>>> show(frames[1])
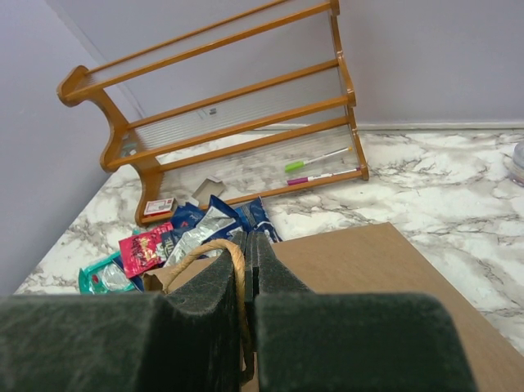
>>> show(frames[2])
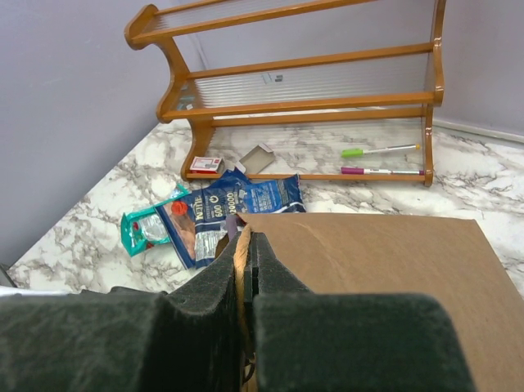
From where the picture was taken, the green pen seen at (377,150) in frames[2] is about 24.0 inches away.
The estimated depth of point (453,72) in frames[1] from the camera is 22.1 inches.
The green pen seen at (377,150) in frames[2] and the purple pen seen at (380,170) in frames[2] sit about 2.2 inches from each other.
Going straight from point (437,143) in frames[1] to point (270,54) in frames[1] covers 14.7 inches.
